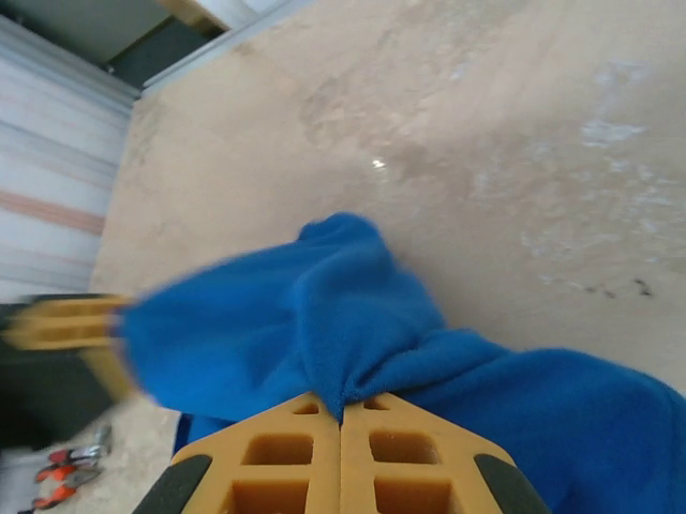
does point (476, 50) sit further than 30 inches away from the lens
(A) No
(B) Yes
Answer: (A) No
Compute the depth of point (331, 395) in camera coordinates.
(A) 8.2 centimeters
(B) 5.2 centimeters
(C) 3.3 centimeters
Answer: (A) 8.2 centimeters
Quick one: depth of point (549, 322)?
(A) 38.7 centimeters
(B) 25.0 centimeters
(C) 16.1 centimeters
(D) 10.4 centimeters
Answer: (B) 25.0 centimeters
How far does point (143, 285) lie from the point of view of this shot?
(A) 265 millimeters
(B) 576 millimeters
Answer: (B) 576 millimeters
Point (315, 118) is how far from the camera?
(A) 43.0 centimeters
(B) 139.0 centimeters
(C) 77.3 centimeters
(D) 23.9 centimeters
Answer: (A) 43.0 centimeters
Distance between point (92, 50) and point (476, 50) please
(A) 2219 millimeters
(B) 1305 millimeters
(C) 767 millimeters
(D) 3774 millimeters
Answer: (D) 3774 millimeters
